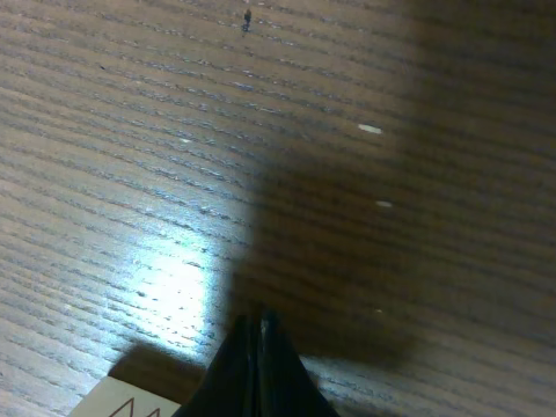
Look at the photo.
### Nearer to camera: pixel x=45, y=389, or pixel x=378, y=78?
pixel x=378, y=78

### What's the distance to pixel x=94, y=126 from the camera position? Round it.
9 centimeters

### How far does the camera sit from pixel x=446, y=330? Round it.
9 centimeters

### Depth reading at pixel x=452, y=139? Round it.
9 centimeters

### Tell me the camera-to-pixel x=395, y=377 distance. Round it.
10 centimeters

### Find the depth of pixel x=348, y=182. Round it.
9 centimeters

